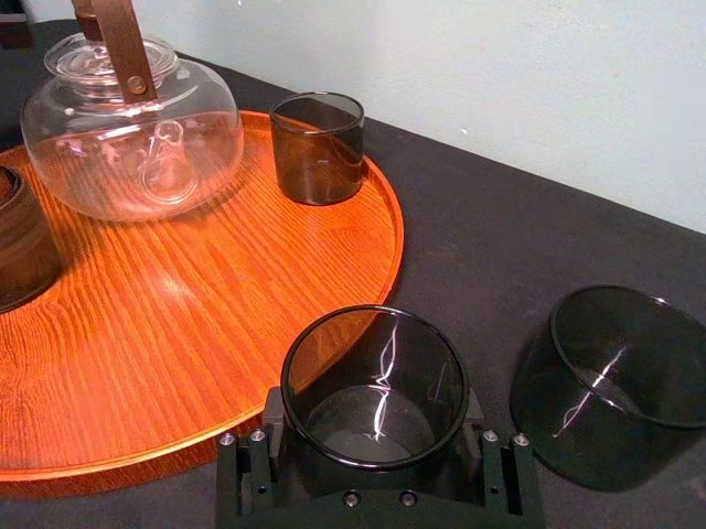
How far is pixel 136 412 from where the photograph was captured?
0.200 meters

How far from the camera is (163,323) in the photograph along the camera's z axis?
239 mm

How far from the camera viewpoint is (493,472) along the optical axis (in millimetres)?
143

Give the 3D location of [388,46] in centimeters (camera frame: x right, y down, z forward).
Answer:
(3.1, -20.9, 40.1)

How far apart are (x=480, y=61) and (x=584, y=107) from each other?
0.091 metres

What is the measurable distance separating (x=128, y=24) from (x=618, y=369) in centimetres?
30.5

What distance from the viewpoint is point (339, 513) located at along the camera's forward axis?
0.395 ft

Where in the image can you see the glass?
[375,369]

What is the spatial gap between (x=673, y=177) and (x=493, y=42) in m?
0.170

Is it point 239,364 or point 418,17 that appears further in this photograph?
point 418,17

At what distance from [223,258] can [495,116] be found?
0.258 m

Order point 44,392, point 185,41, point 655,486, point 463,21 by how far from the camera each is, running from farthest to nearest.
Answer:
point 185,41 > point 463,21 > point 44,392 > point 655,486

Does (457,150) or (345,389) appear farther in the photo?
(457,150)

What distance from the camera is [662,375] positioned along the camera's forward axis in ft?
0.618

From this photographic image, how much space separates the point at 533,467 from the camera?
143 mm

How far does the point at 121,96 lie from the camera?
0.864 feet

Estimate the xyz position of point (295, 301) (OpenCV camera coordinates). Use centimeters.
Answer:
(-3.5, 1.7, 25.1)

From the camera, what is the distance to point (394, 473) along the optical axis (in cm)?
14.7
